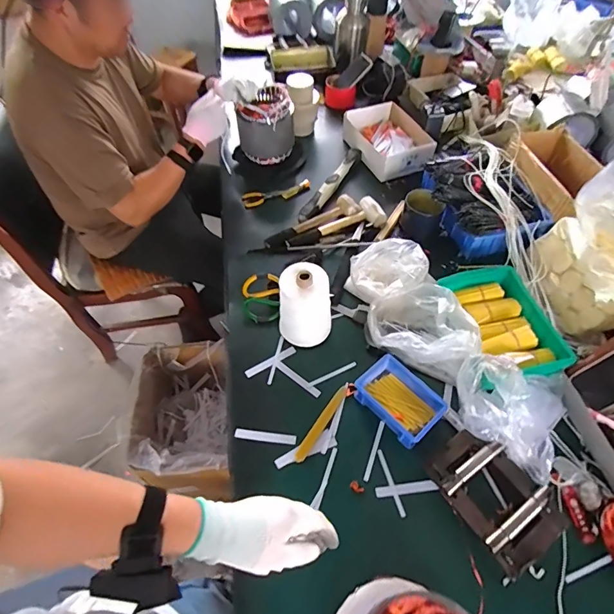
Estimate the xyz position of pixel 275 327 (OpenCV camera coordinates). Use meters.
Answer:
(-0.067, 0.043, 0.857)

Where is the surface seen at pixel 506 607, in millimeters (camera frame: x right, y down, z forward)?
(285, 430, 580)

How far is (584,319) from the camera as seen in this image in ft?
2.600

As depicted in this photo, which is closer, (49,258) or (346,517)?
(346,517)

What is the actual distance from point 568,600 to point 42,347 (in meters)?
1.970

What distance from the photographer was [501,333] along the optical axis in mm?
799

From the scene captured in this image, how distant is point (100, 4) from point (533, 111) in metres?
1.087

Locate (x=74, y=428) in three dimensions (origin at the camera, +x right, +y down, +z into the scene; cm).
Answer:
(-86.6, 45.3, 151.1)

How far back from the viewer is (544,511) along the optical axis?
0.632m

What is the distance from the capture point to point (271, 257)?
3.261 ft

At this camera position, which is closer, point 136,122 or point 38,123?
point 38,123

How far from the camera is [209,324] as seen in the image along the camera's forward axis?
5.125 ft

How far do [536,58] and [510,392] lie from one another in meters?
1.531

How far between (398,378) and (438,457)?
155 mm

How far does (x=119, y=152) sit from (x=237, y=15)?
3.768ft

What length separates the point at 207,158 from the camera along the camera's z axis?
4.504ft

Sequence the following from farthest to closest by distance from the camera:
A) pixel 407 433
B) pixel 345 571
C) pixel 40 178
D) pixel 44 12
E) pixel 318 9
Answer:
pixel 318 9
pixel 40 178
pixel 44 12
pixel 407 433
pixel 345 571

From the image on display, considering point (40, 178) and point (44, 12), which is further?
point (40, 178)

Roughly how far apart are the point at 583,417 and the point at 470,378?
236mm

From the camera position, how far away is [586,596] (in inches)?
23.07

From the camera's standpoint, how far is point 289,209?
111.1cm

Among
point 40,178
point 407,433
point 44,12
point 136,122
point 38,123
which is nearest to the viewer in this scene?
point 407,433

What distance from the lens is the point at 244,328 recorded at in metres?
0.840
